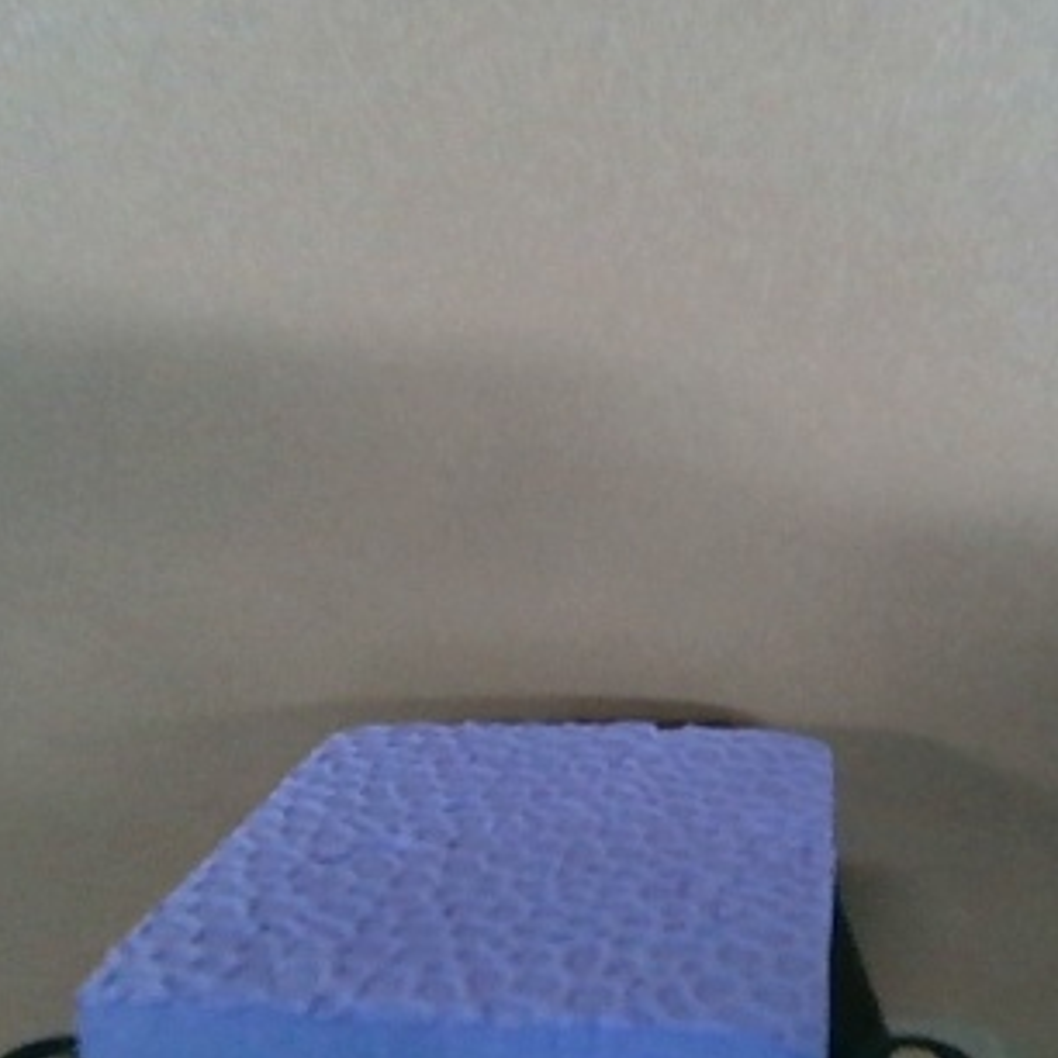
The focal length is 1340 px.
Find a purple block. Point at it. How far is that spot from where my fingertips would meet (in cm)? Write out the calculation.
Where the fingertips would meet: at (556, 985), depth: about 16.4 cm
Purple block: at (478, 1018), depth: about 9.6 cm
Forward = object depth - fingertip depth = 9.6 - 16.4 = -6.8 cm
Right of the fingertips: about -0.1 cm
Down from the fingertips: about -2.4 cm
Distance = sqrt(forward^2 + right^2 + down^2) = sqrt((-6.8)^2 + (-0.1)^2 + (-2.4)^2) = 7.2 cm
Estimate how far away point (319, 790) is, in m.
0.14
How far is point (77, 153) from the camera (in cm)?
15.9
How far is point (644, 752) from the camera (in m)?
0.15
